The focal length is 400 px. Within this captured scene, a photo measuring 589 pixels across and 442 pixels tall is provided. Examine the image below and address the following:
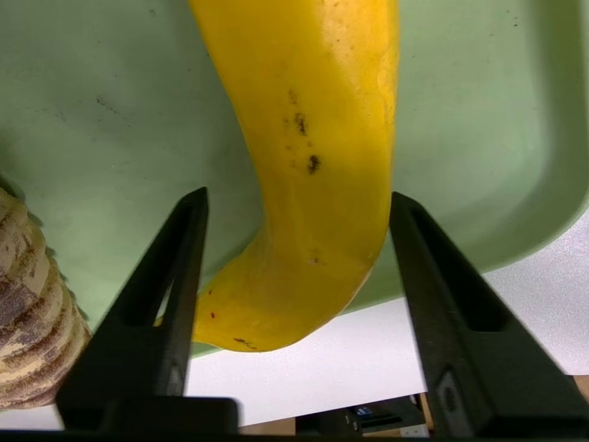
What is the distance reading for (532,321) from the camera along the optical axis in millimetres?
198

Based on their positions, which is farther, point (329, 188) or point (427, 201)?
point (427, 201)

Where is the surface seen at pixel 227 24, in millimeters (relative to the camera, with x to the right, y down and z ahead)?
(-12, -35, 71)

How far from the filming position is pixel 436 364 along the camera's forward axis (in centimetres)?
9.2

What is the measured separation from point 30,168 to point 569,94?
15.7 cm

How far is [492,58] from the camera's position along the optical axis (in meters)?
0.103

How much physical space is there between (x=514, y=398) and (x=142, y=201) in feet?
0.381

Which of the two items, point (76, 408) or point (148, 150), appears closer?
point (76, 408)

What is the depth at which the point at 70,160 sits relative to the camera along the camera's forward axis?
0.396ft

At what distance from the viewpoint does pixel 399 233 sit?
118mm

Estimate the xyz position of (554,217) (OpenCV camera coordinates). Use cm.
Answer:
(8.4, -0.1, 13.5)

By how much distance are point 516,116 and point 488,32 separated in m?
0.028

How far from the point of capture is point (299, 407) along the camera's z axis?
280mm

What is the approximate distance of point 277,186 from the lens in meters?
0.093

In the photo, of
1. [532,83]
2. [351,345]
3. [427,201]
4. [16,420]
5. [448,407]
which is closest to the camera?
[448,407]

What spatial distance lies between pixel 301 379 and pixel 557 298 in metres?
0.142

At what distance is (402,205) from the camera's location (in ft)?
0.381
